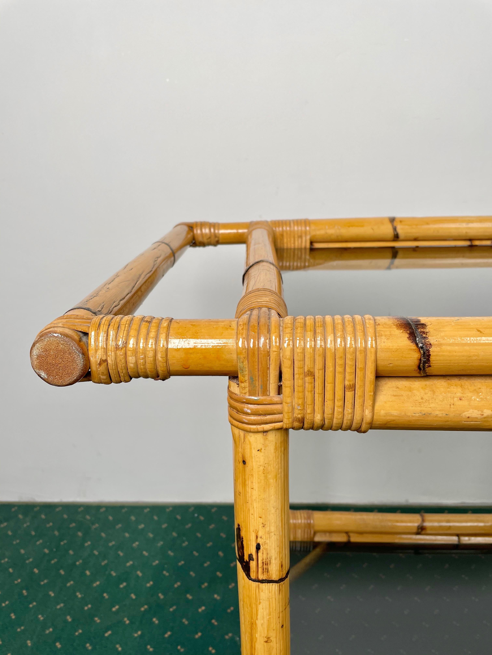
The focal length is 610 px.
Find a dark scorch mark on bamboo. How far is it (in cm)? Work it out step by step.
Location: (250, 559)
Edges: (235, 528), (271, 583)
Size in pixels = √((271 − 235)² + (583 − 528)²) = 66 px
True size ≈ 3.8 cm
Distance from the camera = focal length × true size ÷ size in pixels = 610 × 3.8 ÷ 66 = 35.1 cm
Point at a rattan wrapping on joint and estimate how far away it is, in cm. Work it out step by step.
Location: (313, 376)
Edges: (229, 418), (375, 346)
Size in pixels = √((375 − 229)² + (418 − 346)²) = 163 px
True size ≈ 8.8 cm
Distance from the camera = focal length × true size ÷ size in pixels = 610 × 8.8 ÷ 163 = 32.9 cm
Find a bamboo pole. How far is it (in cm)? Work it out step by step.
Location: (107, 298)
Edges: (38, 374), (187, 227)
Size in pixels = √((187 − 38)² + (374 − 227)²) = 209 px
True size ≈ 13.4 cm
Distance from the camera = focal length × true size ÷ size in pixels = 610 × 13.4 ÷ 209 = 39.1 cm
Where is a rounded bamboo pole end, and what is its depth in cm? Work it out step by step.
Location: (59, 356)
Edges: (39, 334), (80, 379)
Size in pixels = √((80 − 39)² + (379 − 334)²) = 61 px
True size ≈ 3.3 cm
Distance from the camera = focal length × true size ÷ size in pixels = 610 × 3.3 ÷ 61 = 33.0 cm
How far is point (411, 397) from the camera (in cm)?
34.1
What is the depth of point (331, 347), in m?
0.326
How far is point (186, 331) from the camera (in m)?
0.337
